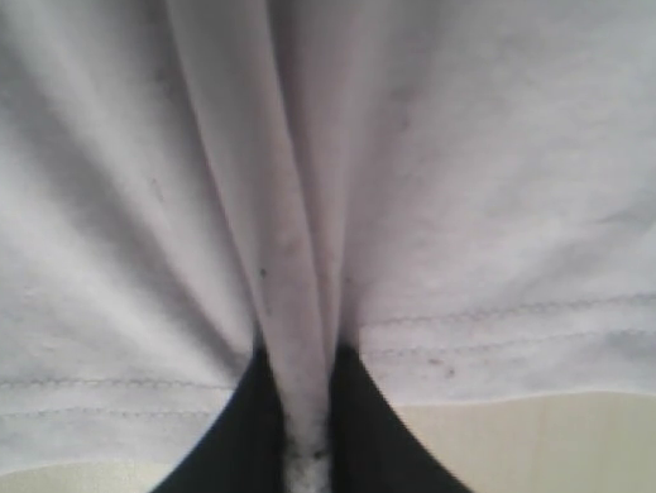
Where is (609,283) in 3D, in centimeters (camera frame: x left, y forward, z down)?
(-5.2, 11.8, 0.7)

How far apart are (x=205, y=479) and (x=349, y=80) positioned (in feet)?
0.19

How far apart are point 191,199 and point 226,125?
0.01 metres

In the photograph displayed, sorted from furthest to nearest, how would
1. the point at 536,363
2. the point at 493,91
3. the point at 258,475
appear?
the point at 536,363
the point at 493,91
the point at 258,475

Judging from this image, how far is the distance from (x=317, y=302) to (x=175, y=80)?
44 mm

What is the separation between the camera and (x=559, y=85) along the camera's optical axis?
0.326 ft

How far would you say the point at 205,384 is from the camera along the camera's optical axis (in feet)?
0.40

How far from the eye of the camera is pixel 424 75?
0.10 m

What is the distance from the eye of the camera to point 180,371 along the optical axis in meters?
0.12

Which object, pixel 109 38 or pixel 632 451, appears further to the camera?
pixel 632 451

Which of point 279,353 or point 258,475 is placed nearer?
point 258,475

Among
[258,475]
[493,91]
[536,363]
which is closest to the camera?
[258,475]

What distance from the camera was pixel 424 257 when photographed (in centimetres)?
11.0

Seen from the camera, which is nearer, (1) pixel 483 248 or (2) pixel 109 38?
(2) pixel 109 38

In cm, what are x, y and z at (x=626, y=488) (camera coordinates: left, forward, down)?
(-6.3, 13.7, 5.1)

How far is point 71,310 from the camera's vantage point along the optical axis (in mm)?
111

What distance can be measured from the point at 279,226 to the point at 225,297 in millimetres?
18

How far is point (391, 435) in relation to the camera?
0.09m

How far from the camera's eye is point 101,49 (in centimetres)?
8.9

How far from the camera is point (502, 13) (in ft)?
0.30

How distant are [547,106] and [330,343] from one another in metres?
0.06

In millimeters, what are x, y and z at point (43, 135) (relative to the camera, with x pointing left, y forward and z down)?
(44, 96, -17)
